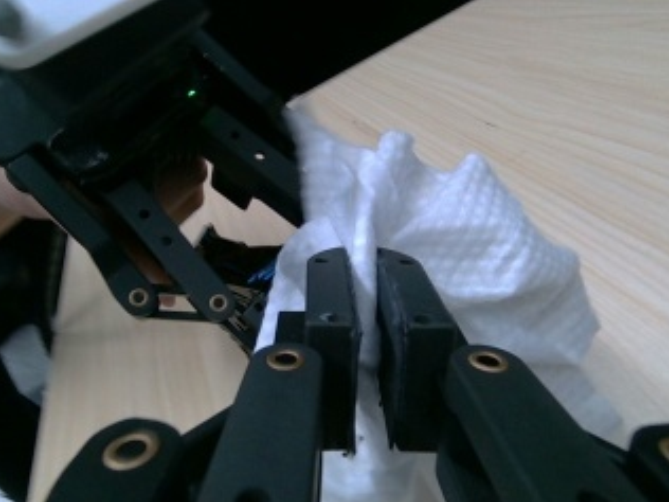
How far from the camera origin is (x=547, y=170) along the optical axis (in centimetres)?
26.7

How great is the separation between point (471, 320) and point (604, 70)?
29.8cm

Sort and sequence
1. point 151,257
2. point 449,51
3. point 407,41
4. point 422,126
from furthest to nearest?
point 407,41 → point 449,51 → point 422,126 → point 151,257

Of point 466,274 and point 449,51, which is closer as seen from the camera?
point 466,274

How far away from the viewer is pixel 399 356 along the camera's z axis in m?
0.07

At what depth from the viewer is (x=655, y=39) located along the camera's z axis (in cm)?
32.8

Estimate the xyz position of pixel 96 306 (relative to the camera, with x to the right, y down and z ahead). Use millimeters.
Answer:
(-178, 41, 335)

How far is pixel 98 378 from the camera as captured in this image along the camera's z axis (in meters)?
0.27

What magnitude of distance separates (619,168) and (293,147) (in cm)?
18.8

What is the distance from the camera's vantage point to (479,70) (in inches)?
15.22

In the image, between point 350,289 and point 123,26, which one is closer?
point 350,289

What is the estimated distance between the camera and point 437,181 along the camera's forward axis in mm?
130

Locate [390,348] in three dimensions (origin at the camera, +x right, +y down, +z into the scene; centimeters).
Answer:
(0.9, 1.7, 7.9)

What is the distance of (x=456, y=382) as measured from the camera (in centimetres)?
6.5

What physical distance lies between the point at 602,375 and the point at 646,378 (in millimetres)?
14

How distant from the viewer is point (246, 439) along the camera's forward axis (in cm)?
5.1

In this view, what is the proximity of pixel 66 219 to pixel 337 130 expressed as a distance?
0.30 metres

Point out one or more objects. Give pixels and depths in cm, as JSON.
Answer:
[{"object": "white wipe", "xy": [466, 240], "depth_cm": 11.0}]
